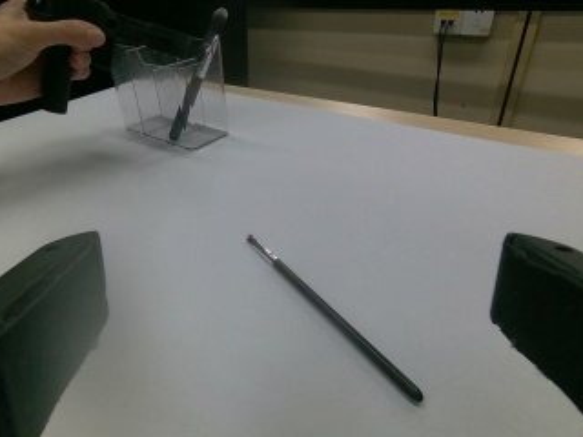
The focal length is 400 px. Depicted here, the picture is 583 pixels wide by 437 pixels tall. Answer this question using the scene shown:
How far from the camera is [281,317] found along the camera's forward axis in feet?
0.72

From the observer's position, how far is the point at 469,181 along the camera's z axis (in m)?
0.34

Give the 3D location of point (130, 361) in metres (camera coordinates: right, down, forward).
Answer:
(-0.082, 0.073, 0.196)

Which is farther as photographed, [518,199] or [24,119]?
[24,119]

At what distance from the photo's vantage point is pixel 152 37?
0.36 meters

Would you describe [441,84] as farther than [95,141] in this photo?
Yes

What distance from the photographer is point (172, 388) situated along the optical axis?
0.18 m

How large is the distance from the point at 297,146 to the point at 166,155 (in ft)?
0.45

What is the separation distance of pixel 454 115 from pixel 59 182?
1424mm

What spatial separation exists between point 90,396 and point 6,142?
406 mm

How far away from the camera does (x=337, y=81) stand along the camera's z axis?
1630mm

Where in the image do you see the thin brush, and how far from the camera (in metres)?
(332, 319), 0.215 metres

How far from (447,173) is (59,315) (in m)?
0.34

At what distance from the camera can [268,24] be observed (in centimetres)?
166.6

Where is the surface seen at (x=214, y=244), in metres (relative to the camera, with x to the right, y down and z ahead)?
(-0.055, 0.019, 0.275)

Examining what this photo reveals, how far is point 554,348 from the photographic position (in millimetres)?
78

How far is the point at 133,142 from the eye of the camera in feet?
1.43

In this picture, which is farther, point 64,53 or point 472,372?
point 64,53
